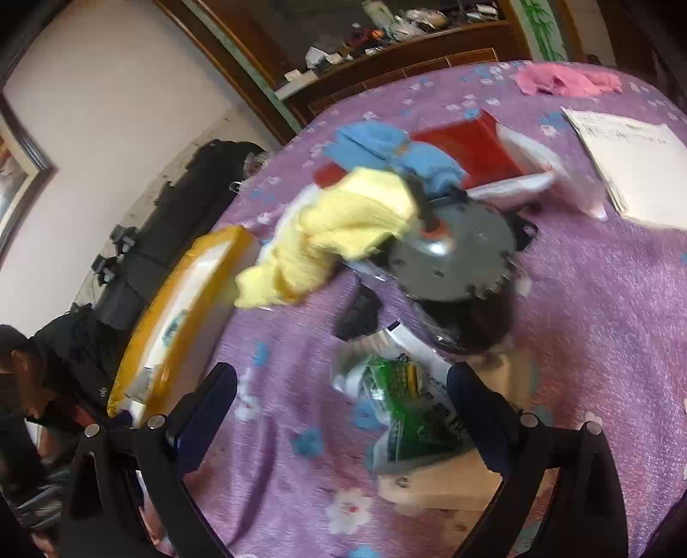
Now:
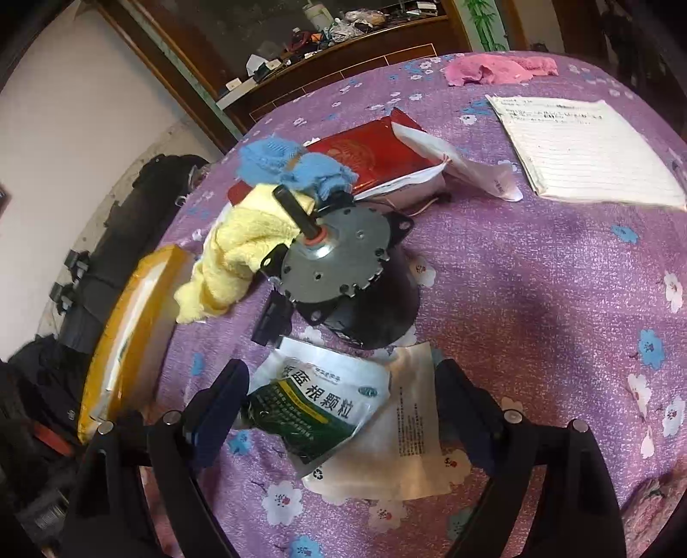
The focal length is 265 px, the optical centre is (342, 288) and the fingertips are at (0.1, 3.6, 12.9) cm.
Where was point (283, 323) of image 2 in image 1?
[371, 319]
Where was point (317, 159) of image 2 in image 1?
[426, 149]
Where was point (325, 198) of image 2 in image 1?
[436, 190]
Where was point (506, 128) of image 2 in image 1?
[584, 143]
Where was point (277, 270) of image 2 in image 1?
[383, 261]
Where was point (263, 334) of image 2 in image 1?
[349, 328]
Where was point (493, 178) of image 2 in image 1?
[588, 194]
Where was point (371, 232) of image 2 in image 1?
[491, 233]
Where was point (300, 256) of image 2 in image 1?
[413, 249]
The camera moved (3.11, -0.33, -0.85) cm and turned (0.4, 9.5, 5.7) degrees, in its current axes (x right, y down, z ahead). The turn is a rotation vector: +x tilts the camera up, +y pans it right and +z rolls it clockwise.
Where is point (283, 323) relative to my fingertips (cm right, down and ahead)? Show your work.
In image 1: (371, 319)
Lens distortion: small
With the camera's turn undone = (371, 319) rotated by (-0.4, -9.5, -5.7) degrees = (330, 320)
Disparity in x = 330 − 283 = 47 px
Pixels from centre = 330 − 342 = -12 px
Depth = (focal length × move right − pixels from centre × move ahead) ÷ disparity = (265 × 3.11 − (-12) × (-0.85)) ÷ 47 = (824.15 − 10.2) ÷ 47 = 813.95 ÷ 47 = 17.3 cm
Right of the camera = (x − centre x) × depth ÷ focal length = (283 − 342) × 17.3 ÷ 265 = -3.9 cm
Down from the camera = (y − centre y) × depth ÷ focal length = (323 − 288) × 17.3 ÷ 265 = 2.3 cm
From the fingertips = (right, down, depth) − fingertips = (-3.9, 2.3, 17.3) − (0.1, 3.6, 12.9) = (-4.0, -1.3, 4.4) cm
If I closed now, would that point be between the fingertips? no
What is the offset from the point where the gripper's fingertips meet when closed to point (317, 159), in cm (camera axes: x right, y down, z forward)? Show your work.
In image 1: (426, 149)
Lens distortion: too large to triangulate
Depth ≈ 13.5 cm
Right of the camera ≈ -1.4 cm
Down from the camera ≈ -7.2 cm
From the fingertips = (right, down, depth) − fingertips = (-1.4, -7.2, 13.5) − (0.1, 3.6, 12.9) = (-1.5, -10.8, 0.6) cm
If I closed now, would that point be between the fingertips? no
